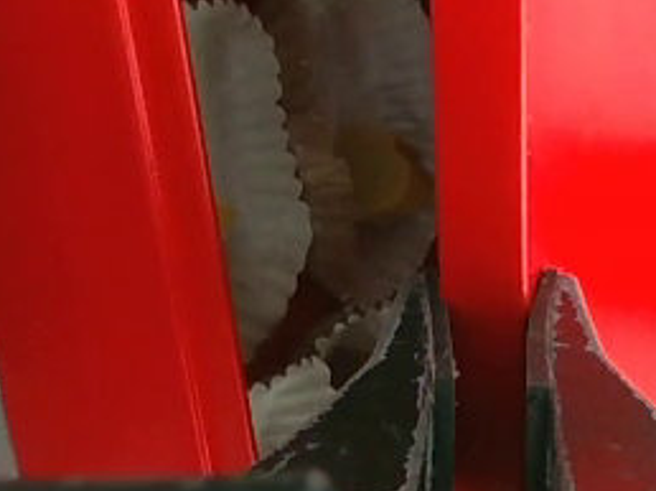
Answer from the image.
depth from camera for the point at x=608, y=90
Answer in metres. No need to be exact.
Estimated at 0.19 metres.

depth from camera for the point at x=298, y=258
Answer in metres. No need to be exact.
Estimated at 0.24 metres.

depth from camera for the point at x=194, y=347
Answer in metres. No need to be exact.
Estimated at 0.17 metres.

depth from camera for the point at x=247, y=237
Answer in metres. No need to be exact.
Estimated at 0.24 metres.

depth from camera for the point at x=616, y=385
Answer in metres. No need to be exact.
Estimated at 0.10 metres.

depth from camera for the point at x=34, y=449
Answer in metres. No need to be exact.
Estimated at 0.21 metres.

